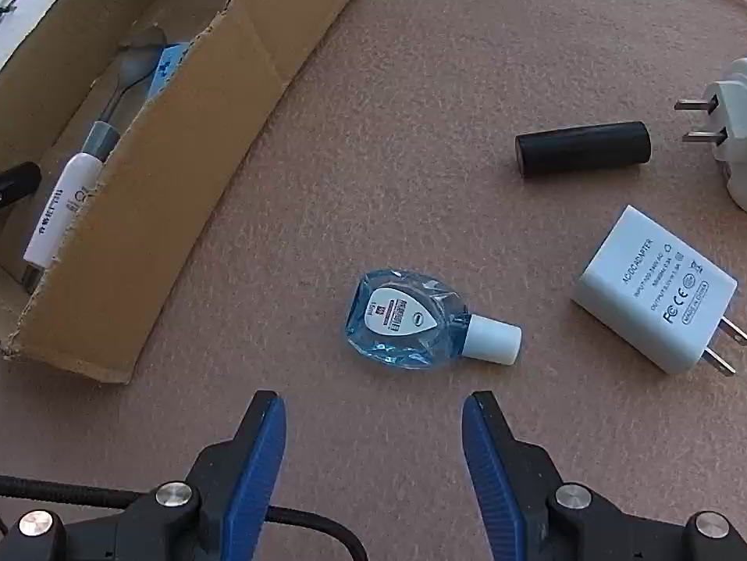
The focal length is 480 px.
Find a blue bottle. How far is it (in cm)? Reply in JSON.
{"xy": [407, 319], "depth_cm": 15.0}
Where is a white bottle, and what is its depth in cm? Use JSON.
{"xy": [72, 189], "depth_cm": 17.7}
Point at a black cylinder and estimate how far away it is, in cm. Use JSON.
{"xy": [602, 146], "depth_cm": 15.9}
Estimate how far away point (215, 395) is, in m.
0.174
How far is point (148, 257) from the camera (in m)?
0.170
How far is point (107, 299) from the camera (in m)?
0.156
